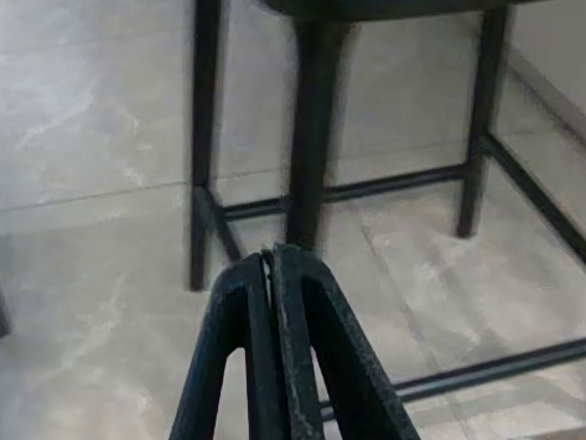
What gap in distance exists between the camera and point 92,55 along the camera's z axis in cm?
167.4

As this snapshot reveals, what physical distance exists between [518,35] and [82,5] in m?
0.998

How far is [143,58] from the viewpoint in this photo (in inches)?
65.35

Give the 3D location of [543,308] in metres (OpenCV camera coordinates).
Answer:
(0.322, 0.117, 1.075)

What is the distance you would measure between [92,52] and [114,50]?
47 millimetres

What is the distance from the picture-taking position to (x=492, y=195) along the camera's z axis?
127.7cm

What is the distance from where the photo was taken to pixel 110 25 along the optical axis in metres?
1.793

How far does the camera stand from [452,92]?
154.2 centimetres

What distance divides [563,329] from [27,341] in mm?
689

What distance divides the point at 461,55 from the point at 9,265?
985mm

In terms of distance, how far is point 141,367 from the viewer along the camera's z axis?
3.218ft

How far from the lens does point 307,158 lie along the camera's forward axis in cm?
62.4

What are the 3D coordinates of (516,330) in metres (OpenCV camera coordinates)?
(0.279, 0.142, 1.041)

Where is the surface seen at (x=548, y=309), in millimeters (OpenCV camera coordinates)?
(327, 118, 1071)

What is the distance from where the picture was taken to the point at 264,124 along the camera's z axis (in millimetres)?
1450

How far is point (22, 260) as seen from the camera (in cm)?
114.6

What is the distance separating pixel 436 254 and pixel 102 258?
481 mm

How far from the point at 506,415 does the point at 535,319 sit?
0.572ft
